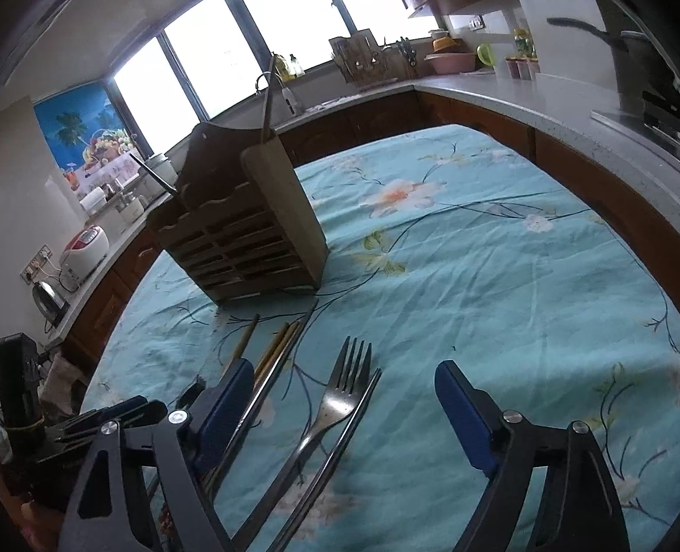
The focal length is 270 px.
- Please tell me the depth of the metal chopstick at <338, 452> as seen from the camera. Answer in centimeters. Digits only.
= 12.4
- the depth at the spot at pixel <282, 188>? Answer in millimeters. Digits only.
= 201
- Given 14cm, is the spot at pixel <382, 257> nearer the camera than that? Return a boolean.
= False
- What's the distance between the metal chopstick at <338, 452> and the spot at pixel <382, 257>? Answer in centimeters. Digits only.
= 15.9
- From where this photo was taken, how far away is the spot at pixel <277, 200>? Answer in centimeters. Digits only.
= 19.2
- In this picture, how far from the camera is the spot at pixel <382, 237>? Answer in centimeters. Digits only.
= 25.0
